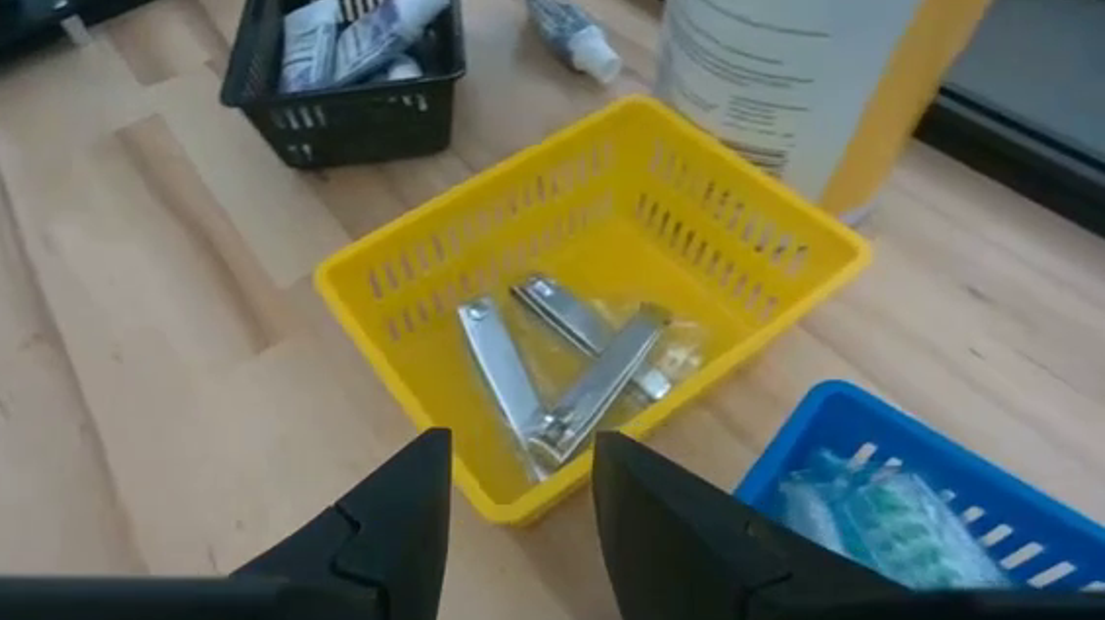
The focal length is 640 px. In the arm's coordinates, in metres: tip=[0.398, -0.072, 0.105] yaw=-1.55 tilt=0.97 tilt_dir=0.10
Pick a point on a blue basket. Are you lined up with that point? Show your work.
Blue basket: pixel (1041, 538)
Spot straight below the gripper: (548, 608)
Offset right in the picture ≈ 0.125 m
Offset up in the picture ≈ 0.004 m
Picture right, in the arm's axes = (cos(yaw), sin(yaw)) = (cos(-1.55), sin(-1.55)) = (0.021, -1.000)
Picture up, in the arm's axes = (-sin(yaw), cos(yaw)) = (1.000, 0.021)
Move = offset right * picture right + offset up * picture up = 0.125 * (0.021, -1.000) + 0.004 * (1.000, 0.021) = (0.007, -0.125) m
Goal = tip + move = (0.398, -0.072) + (0.007, -0.125) = (0.405, -0.197) m
Length of the move = sqrt(0.007^2 + (-0.125)^2) = 0.125 m
Lined up (within 0.02 m)? 0.125 >= 0.02, so no
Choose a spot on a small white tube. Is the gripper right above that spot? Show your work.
Small white tube: pixel (311, 24)
Spot straight below the gripper: (548, 608)
Offset right in the picture ≈ -0.110 m
Offset up in the picture ≈ 0.298 m
Picture right, in the arm's axes = (cos(yaw), sin(yaw)) = (cos(-1.55), sin(-1.55)) = (0.021, -1.000)
Picture up, in the arm's axes = (-sin(yaw), cos(yaw)) = (1.000, 0.021)
Move = offset right * picture right + offset up * picture up = -0.110 * (0.021, -1.000) + 0.298 * (1.000, 0.021) = (0.296, 0.116) m
Goal = tip + move = (0.398, -0.072) + (0.296, 0.116) = (0.694, 0.044) m
Length of the move = sqrt(0.296^2 + 0.116^2) = 0.318 m
Lined up (within 0.02 m)? 0.318 >= 0.02, so no
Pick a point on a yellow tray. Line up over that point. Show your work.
Yellow tray: pixel (624, 210)
Spot straight below the gripper: (548, 608)
Offset right in the picture ≈ 0.045 m
Offset up in the picture ≈ 0.166 m
Picture right, in the arm's axes = (cos(yaw), sin(yaw)) = (cos(-1.55), sin(-1.55)) = (0.021, -1.000)
Picture up, in the arm's axes = (-sin(yaw), cos(yaw)) = (1.000, 0.021)
Move = offset right * picture right + offset up * picture up = 0.045 * (0.021, -1.000) + 0.166 * (1.000, 0.021) = (0.167, -0.042) m
Goal = tip + move = (0.398, -0.072) + (0.167, -0.042) = (0.565, -0.114) m
Length of the move = sqrt(0.167^2 + (-0.042)^2) = 0.172 m
Lined up already (within 0.02 m)? 0.172 >= 0.02, so no
